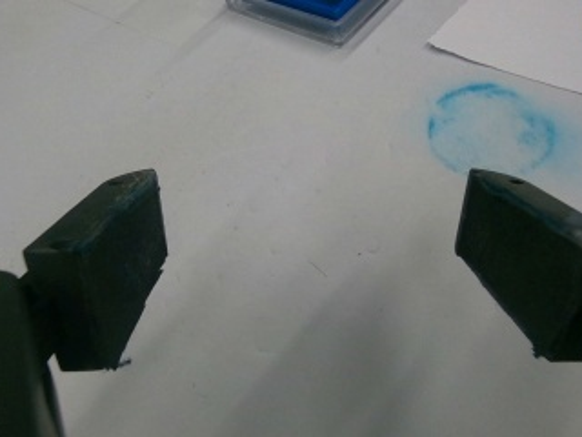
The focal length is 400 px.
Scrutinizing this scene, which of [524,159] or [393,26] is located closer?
[524,159]

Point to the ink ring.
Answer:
(491, 128)

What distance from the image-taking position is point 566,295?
70 mm

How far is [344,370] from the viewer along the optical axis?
0.399 ft

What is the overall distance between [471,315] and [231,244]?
8.8 cm

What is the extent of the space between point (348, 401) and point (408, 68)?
143 millimetres

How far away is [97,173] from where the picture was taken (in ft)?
0.63

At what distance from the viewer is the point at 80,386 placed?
0.14m

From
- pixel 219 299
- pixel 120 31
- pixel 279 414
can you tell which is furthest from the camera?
pixel 120 31

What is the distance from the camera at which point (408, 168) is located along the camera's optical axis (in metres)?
0.15

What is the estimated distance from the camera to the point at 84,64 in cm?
24.5

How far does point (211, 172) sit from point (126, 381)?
0.09m

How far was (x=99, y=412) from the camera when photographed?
13.2 cm

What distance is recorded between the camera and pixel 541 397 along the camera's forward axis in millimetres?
107

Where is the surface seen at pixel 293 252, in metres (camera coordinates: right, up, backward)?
(0.001, -0.012, -0.146)

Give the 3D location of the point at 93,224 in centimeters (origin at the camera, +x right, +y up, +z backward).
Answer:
(-3.7, -0.1, -7.4)

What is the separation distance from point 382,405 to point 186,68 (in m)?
0.19

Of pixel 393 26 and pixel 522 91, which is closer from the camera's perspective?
pixel 522 91
